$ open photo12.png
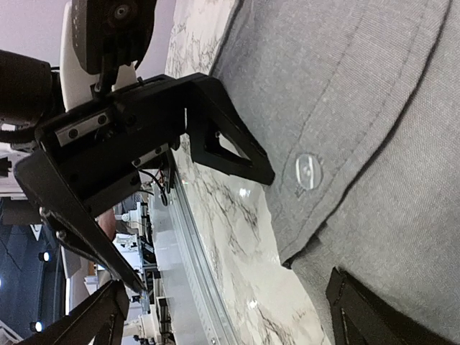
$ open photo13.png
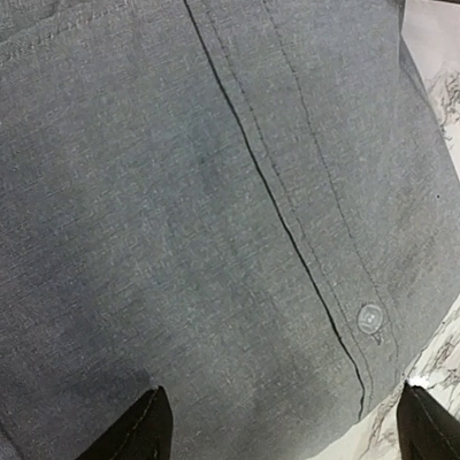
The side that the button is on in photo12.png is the right.
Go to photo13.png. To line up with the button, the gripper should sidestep right.
